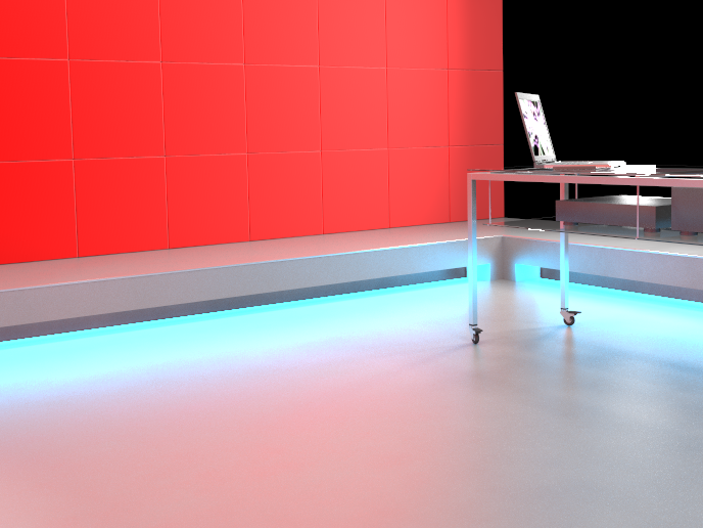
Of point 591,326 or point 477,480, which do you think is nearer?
point 477,480

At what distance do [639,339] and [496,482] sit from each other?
168 centimetres

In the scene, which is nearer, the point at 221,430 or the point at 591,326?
the point at 221,430

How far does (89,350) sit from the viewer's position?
363cm

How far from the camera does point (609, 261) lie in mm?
4585

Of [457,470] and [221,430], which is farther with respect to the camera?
[221,430]

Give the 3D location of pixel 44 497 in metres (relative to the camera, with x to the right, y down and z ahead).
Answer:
(-0.72, 0.55, 2.14)

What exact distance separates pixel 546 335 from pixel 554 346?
20cm

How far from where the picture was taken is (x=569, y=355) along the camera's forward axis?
11.2 feet

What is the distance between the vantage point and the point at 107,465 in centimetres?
235

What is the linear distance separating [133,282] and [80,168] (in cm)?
94

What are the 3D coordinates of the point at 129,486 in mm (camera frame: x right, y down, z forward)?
(-538, 536, 2203)

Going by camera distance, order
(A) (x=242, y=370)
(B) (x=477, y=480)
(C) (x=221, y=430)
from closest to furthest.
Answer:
1. (B) (x=477, y=480)
2. (C) (x=221, y=430)
3. (A) (x=242, y=370)

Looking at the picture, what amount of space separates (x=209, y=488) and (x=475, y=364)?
138 centimetres

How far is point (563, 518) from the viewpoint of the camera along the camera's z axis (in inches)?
78.9

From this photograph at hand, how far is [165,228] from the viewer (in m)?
4.84

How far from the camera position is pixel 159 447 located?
2.48 metres

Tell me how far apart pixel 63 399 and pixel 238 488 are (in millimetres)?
1016

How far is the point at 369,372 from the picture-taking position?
3.22 m

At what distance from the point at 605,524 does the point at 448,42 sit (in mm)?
4350

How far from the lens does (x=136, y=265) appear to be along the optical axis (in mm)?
4243

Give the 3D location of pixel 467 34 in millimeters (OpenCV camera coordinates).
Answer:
(763, -1510, 5927)

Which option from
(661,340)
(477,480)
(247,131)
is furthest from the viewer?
(247,131)
